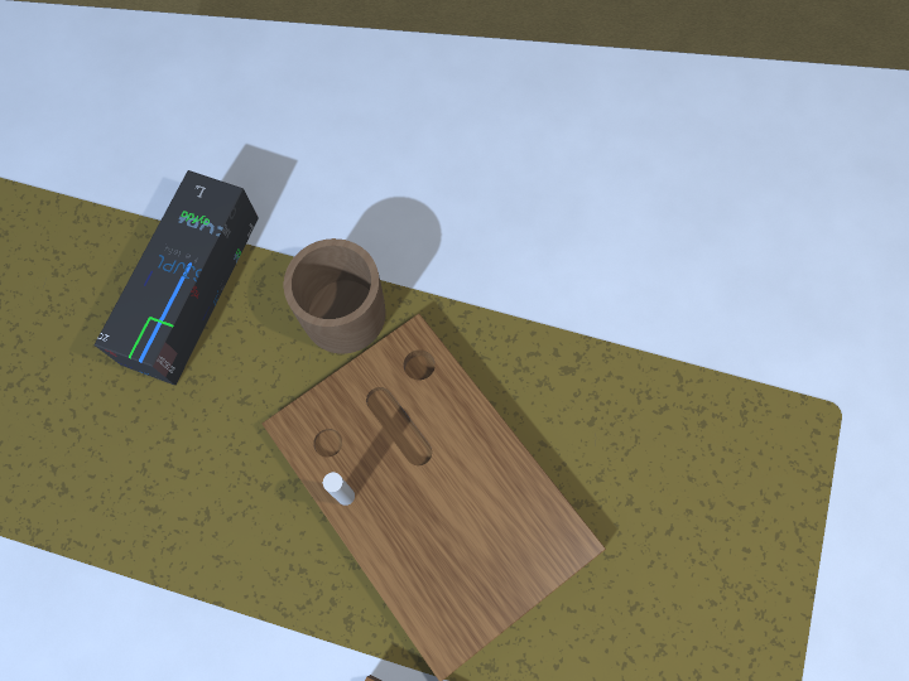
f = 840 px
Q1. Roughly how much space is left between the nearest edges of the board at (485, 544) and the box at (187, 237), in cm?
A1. 6.5 cm

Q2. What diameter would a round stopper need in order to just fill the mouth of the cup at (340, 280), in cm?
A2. 4.6 cm

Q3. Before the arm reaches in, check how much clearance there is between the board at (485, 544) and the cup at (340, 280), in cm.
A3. 0.6 cm

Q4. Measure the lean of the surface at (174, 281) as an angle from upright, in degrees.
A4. 90 deg

